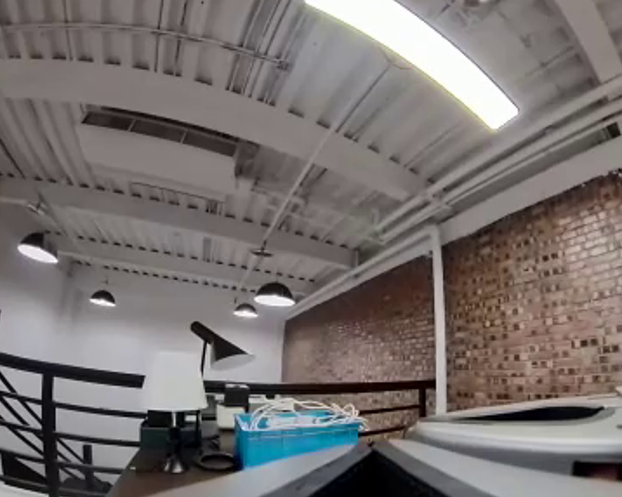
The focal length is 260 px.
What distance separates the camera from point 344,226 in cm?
333.2

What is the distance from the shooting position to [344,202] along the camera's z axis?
9.545ft

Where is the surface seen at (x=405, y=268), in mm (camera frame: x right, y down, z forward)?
(1059, 199, 2830)

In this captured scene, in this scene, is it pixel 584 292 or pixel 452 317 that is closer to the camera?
pixel 584 292

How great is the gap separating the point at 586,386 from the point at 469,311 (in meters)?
1.076

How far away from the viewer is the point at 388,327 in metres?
2.787

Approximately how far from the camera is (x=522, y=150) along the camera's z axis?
1.489 metres

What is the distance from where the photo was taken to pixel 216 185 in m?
2.331

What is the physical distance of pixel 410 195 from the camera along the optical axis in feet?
7.564

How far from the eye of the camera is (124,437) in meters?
3.361

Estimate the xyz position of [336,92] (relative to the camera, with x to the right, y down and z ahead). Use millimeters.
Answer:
(146, -1115, 1826)

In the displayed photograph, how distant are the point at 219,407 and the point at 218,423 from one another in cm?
7.3

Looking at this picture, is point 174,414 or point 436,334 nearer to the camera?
point 174,414

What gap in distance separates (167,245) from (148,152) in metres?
2.441

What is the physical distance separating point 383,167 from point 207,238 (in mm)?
2718

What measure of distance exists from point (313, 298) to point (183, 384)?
4.038 m

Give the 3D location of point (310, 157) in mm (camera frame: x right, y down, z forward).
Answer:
(-16, -692, 2028)

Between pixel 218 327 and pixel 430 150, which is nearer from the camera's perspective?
pixel 430 150

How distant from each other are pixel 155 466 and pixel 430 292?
2.464 metres

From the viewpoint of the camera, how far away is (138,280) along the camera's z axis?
4694 mm

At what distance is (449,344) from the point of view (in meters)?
1.964

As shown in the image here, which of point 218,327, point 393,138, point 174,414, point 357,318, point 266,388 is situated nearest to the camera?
point 174,414

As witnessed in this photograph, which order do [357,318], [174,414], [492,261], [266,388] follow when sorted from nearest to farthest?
[174,414], [266,388], [492,261], [357,318]
